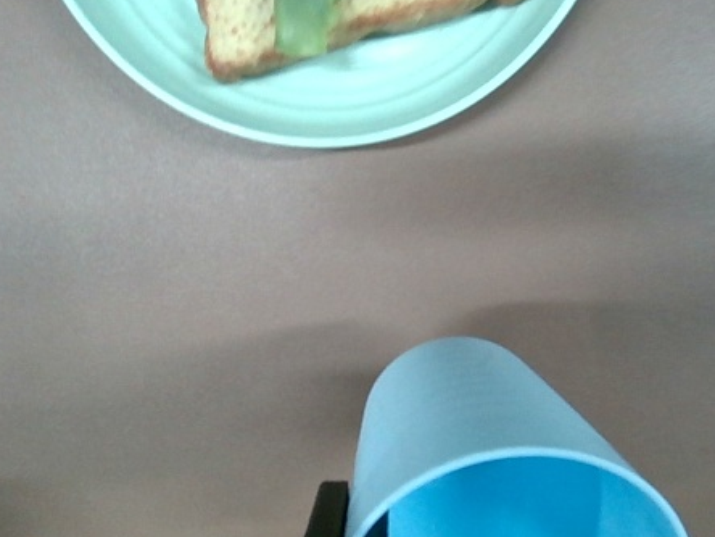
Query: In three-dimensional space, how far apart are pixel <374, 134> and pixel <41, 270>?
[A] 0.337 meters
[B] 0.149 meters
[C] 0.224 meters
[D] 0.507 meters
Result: [B]
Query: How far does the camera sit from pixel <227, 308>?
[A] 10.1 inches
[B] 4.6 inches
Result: [A]
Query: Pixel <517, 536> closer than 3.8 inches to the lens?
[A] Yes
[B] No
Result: [B]
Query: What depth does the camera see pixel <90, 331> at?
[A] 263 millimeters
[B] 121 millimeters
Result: [A]
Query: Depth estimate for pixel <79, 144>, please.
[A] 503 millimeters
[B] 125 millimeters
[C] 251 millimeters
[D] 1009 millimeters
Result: [C]
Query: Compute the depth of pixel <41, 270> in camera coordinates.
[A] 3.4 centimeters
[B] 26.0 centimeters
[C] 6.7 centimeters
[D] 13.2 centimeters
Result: [B]
